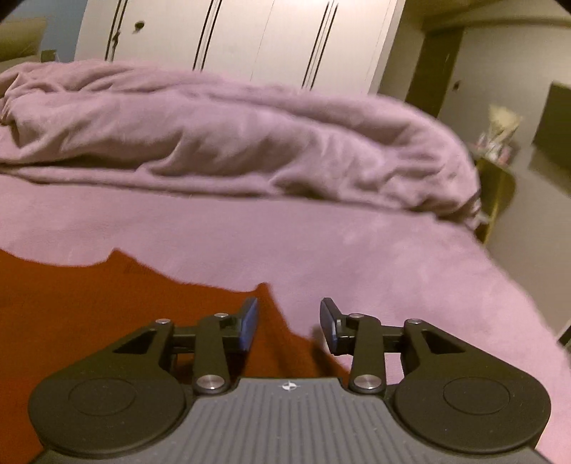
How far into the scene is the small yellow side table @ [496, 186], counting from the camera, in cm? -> 153.0
